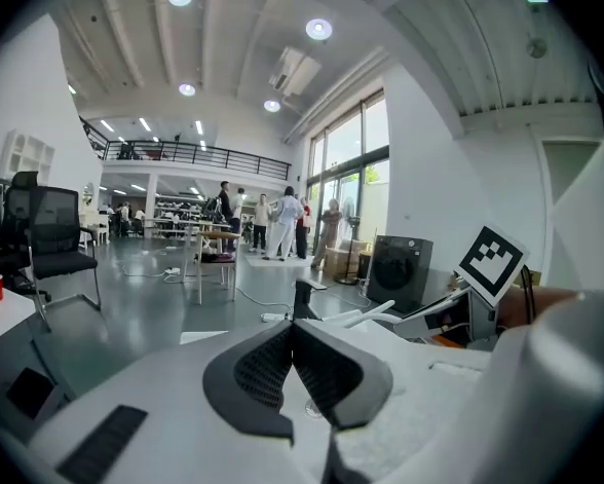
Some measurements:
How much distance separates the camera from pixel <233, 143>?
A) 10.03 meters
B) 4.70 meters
B
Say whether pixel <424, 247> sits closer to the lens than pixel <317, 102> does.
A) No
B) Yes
B
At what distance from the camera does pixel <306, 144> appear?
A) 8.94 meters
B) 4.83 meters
B
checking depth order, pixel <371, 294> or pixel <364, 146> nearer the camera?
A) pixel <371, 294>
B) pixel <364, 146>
A
